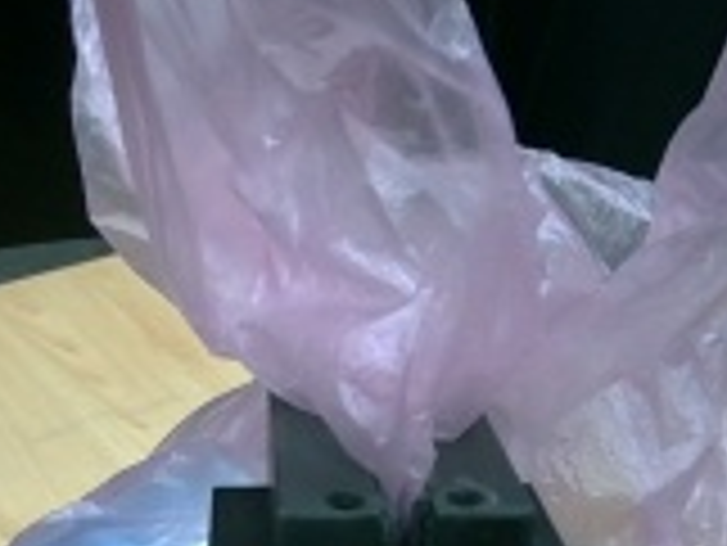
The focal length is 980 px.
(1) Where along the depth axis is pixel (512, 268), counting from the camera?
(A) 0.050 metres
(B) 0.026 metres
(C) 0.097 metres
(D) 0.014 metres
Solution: C
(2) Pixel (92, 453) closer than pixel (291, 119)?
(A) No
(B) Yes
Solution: A
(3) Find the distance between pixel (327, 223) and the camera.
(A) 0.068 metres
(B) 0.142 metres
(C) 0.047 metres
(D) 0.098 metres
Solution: D
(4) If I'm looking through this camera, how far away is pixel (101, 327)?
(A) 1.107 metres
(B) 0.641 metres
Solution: B
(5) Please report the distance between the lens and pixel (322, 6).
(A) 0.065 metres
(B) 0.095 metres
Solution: B
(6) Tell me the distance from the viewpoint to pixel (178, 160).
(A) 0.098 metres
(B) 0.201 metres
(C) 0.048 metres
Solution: A
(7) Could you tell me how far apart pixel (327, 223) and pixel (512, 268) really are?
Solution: 0.019 metres
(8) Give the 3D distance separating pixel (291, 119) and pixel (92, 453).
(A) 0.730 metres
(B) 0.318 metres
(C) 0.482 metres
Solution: C
